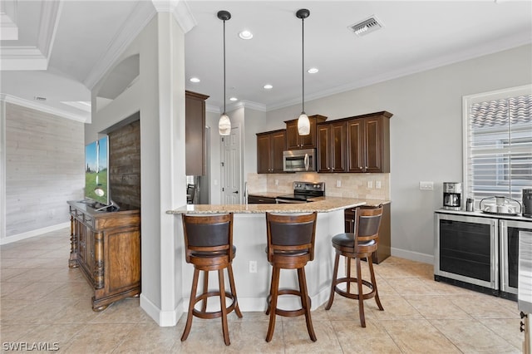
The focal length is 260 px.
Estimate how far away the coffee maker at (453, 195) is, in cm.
340.6
